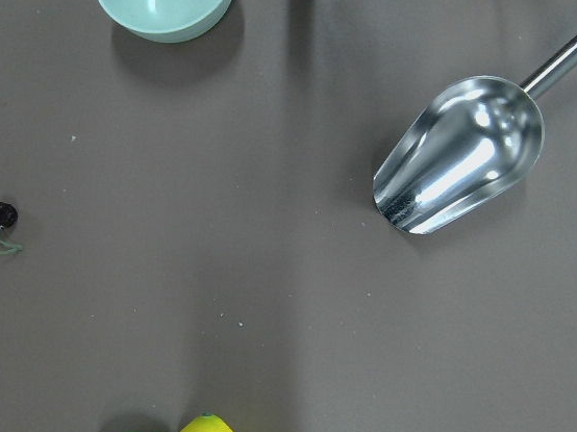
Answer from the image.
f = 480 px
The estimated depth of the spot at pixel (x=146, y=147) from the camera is 47.0 centimetres.
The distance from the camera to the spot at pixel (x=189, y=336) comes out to 44.0 centimetres.
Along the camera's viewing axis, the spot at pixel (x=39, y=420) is 44.1 centimetres out.
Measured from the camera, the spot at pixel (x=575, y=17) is 45.2 centimetres away.
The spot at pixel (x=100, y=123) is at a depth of 47.8 centimetres.
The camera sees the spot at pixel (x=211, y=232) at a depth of 45.2 centimetres.
